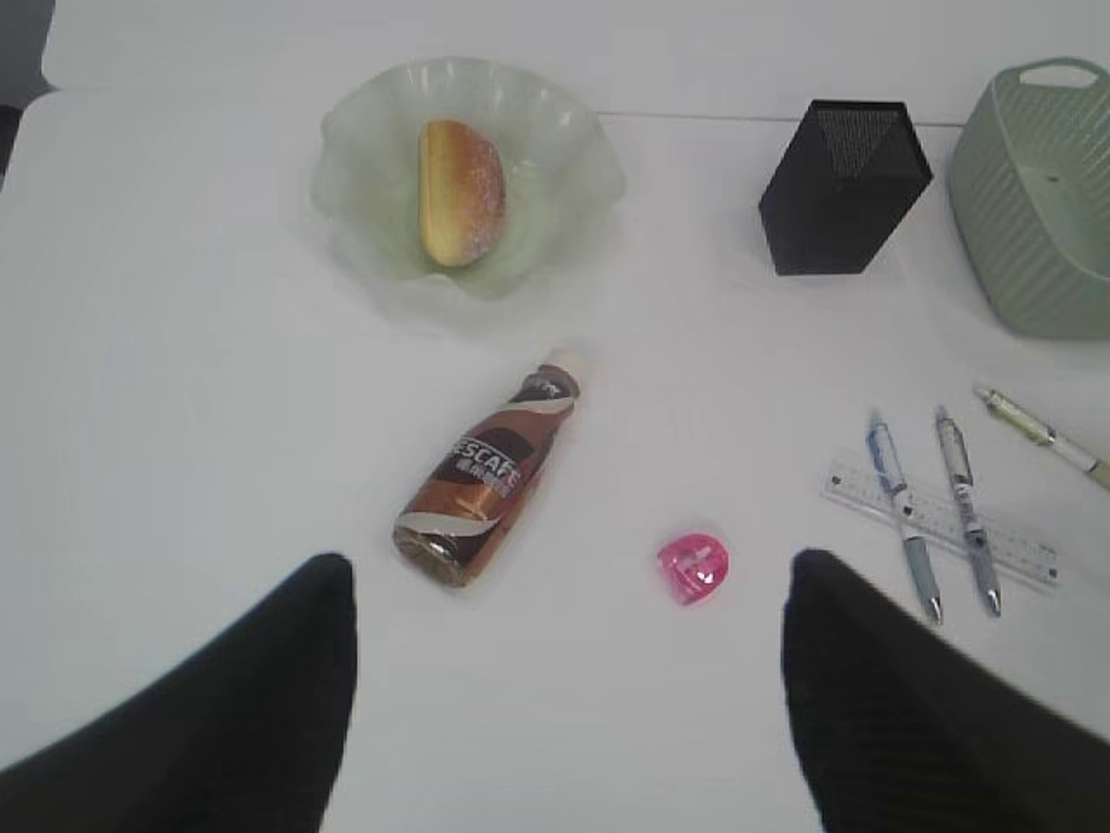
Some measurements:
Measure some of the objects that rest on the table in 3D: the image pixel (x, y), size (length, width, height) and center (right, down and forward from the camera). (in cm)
- pink round object: [692, 566], [3.9, 3.7, 1.8], [8.7, 9.3, 53.3] cm
- black box: [848, 174], [8.3, 7.8, 10.7], [20.8, -16.5, 63.0] cm

